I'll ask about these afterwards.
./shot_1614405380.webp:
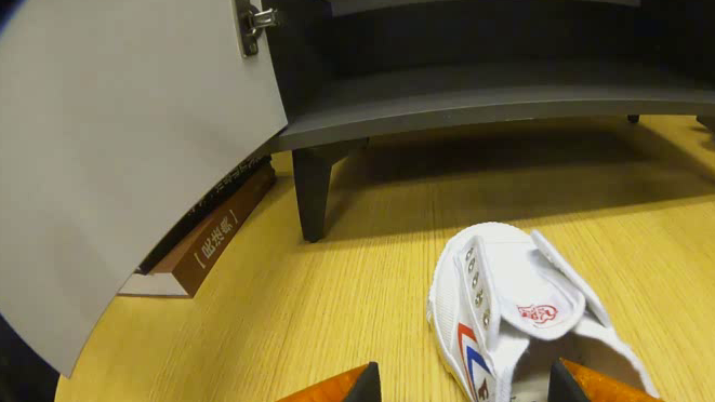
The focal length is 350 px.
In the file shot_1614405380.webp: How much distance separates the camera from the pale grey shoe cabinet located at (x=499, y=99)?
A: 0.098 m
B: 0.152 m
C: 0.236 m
C
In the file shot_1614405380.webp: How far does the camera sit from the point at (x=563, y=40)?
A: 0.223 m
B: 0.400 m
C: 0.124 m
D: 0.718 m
B
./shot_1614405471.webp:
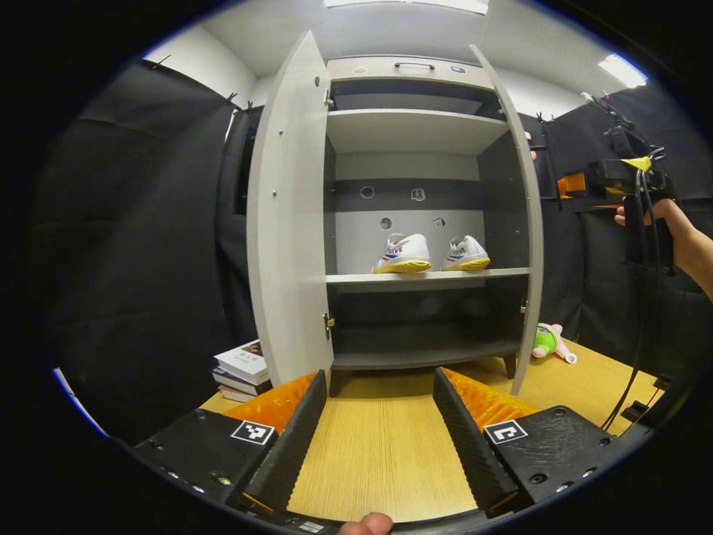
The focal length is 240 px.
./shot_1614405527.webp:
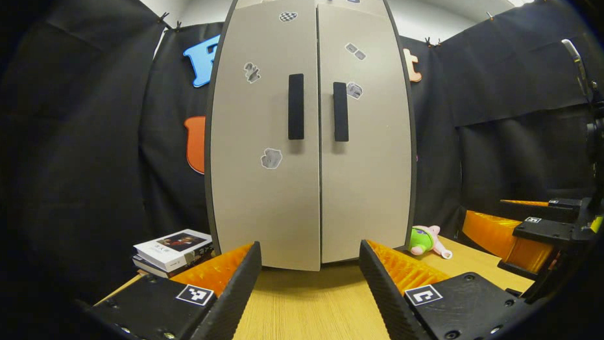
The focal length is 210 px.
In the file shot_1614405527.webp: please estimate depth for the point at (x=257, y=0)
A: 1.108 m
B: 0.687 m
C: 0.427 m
C
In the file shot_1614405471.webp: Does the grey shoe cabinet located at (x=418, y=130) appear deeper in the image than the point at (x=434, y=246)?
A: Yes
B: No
B
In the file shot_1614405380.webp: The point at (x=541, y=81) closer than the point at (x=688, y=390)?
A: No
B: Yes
A
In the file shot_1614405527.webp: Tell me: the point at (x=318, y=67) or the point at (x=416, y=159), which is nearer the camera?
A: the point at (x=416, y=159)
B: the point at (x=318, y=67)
B
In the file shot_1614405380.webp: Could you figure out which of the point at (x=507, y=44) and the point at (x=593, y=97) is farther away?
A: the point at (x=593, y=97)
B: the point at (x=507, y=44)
B
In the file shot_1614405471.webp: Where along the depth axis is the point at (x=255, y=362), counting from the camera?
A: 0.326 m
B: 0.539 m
B
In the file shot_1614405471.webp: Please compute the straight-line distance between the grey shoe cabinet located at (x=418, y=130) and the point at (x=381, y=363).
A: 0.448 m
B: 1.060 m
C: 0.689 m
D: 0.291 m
C
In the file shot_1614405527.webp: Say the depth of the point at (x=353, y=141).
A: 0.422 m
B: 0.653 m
A
